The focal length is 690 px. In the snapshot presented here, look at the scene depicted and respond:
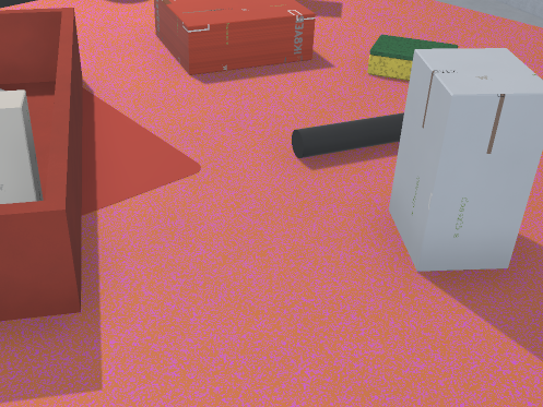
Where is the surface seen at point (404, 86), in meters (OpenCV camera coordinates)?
(0.141, -0.123, 0.736)

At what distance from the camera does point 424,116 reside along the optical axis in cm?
44.3

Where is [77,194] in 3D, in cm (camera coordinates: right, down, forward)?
(-13.6, -0.6, 47.6)

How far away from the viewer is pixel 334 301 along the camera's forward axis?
433mm

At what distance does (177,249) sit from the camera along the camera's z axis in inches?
18.65

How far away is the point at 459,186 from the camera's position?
1.408ft

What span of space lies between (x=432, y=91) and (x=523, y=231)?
0.149m

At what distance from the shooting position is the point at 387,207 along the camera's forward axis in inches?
20.88

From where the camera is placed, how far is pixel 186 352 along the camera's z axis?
0.389 meters

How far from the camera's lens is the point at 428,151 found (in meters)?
0.436

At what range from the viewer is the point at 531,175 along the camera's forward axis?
0.431 meters

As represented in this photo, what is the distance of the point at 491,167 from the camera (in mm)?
424

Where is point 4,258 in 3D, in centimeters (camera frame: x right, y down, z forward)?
(-15.1, 3.1, 38.1)

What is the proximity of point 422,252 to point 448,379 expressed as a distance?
0.098m

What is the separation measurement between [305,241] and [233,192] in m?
0.084
